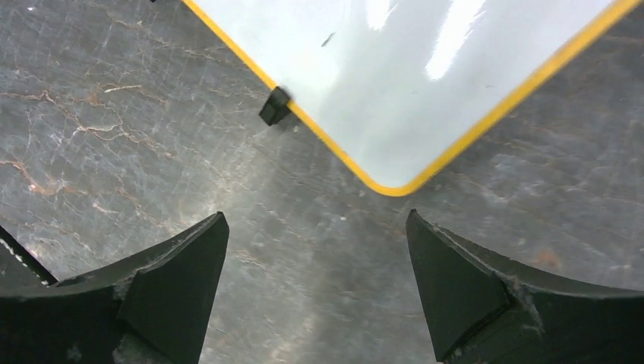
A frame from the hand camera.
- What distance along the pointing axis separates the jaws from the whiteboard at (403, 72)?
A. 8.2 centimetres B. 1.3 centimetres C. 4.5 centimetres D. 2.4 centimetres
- A
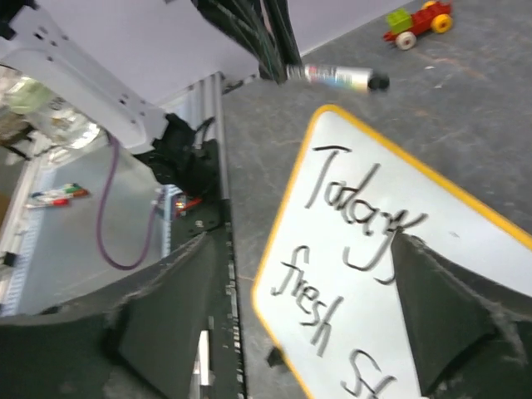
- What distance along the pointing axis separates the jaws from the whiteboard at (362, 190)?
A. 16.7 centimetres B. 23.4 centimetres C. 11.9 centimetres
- C
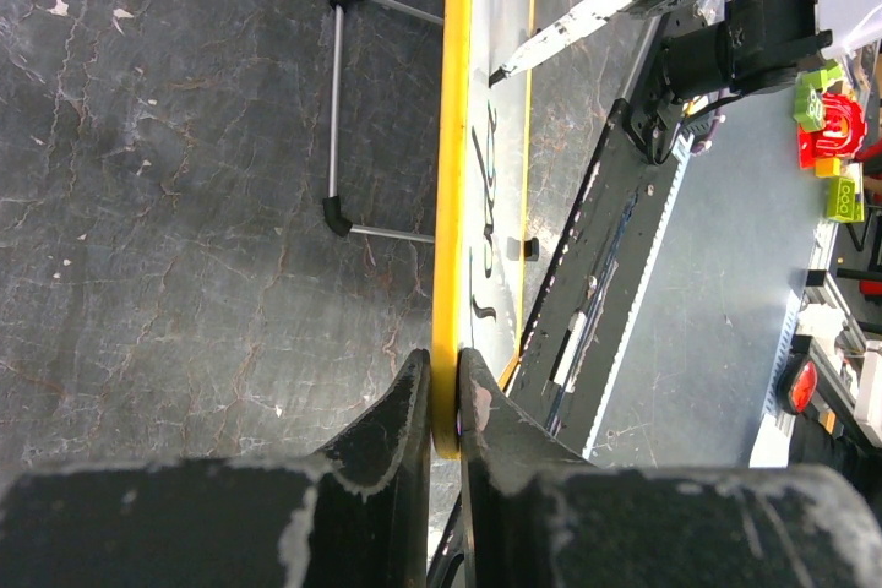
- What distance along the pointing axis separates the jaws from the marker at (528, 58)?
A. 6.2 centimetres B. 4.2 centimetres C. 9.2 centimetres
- C
